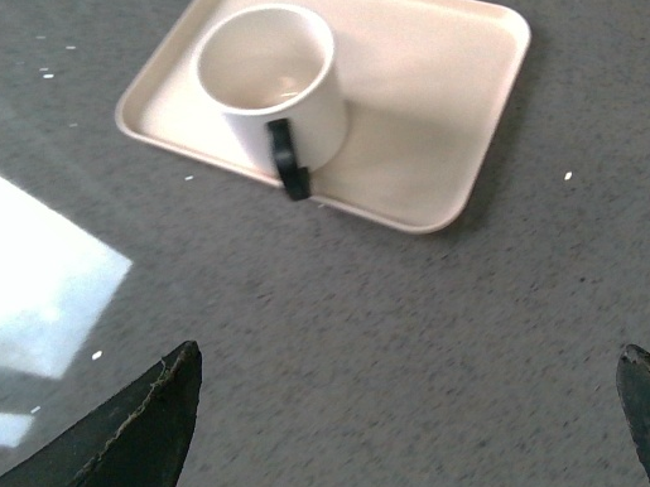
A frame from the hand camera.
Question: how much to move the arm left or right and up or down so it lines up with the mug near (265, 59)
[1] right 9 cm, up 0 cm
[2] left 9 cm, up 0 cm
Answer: [2] left 9 cm, up 0 cm

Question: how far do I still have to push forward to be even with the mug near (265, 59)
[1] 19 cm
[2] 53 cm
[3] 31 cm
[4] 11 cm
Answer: [3] 31 cm

